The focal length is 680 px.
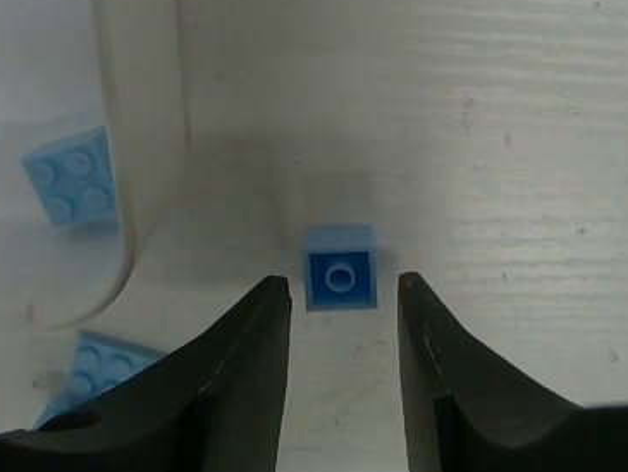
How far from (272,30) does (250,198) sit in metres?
0.04

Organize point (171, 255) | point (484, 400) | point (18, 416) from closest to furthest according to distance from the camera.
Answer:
point (484, 400), point (171, 255), point (18, 416)

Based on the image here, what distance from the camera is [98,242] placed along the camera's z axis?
0.488ft

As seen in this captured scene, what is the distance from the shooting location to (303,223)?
0.16m

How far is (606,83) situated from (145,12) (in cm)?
9.4

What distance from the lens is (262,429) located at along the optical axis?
0.365ft

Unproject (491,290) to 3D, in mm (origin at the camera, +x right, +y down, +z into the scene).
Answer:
(43, 13, 162)

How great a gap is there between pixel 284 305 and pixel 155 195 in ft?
0.11

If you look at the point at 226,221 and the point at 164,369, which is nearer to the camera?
the point at 164,369

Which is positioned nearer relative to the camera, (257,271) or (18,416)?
(257,271)

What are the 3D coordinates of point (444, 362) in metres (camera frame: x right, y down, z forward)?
(0.018, 0.017, 0.092)

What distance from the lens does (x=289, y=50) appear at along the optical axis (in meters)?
0.14

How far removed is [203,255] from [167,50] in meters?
0.05

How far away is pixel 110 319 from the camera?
17.0cm

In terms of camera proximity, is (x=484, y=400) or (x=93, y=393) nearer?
(x=484, y=400)

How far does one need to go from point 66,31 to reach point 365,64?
61 millimetres

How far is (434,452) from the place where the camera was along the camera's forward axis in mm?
70

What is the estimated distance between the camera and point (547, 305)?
163 millimetres

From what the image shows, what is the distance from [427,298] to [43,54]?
0.299 feet

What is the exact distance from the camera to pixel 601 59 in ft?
0.45

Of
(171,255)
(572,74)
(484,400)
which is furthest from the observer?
(171,255)

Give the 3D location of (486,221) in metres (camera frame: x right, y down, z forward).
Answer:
(0.040, -0.003, 0.154)

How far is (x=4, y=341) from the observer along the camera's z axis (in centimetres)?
17.4
